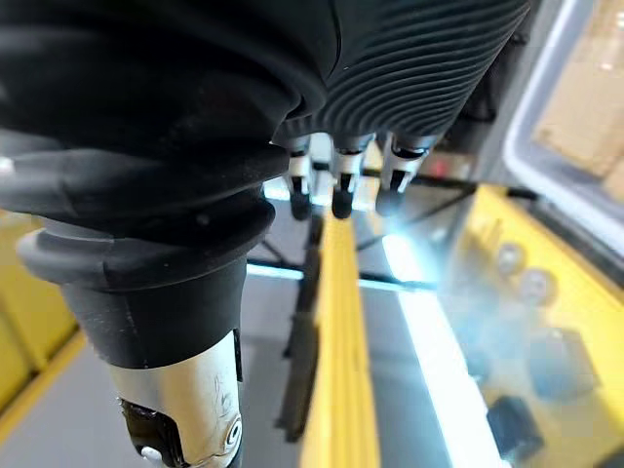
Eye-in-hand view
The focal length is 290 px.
depth offset the spot at column 493, row 173 relative to the spot at column 271, row 118: 103.8 centimetres
the spot at column 534, row 235-the spot at column 262, row 208 closer to camera: the spot at column 262, row 208
3D distance between the spot at column 271, row 118 and the spot at column 279, row 31: 1.6 centimetres
